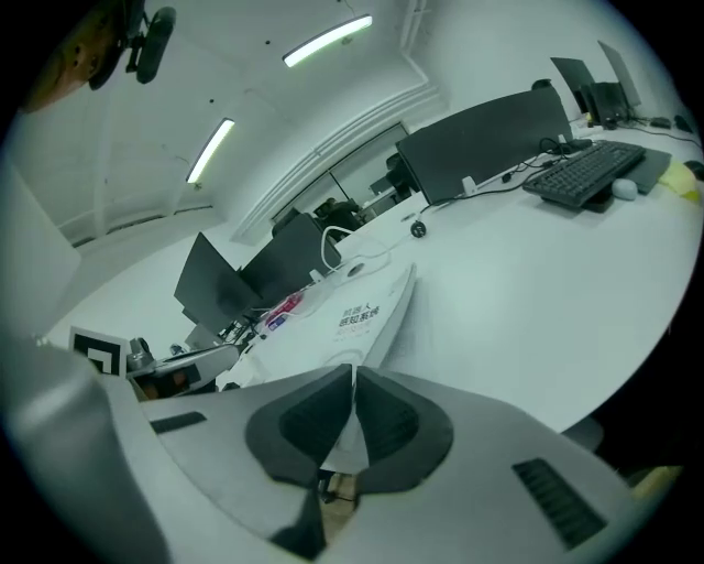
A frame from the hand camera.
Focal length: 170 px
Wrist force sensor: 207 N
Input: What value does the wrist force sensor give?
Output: 207 N
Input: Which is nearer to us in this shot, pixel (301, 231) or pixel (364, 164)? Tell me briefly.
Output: It looks like pixel (301, 231) is nearer.
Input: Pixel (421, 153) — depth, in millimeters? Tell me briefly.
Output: Estimated at 413 mm.
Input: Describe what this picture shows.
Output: A wide-angle view of an office with a white table holding monitors, a keyboard, cables and a white book with Chinese writing, seen from behind a gripper.
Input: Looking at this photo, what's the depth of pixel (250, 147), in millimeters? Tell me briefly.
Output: Pixel (250, 147) sits about 2519 mm away.
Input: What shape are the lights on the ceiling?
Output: Long, straight strips
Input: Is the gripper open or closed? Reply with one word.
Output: Closed
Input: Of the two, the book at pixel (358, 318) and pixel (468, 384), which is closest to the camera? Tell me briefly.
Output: That's pixel (468, 384).
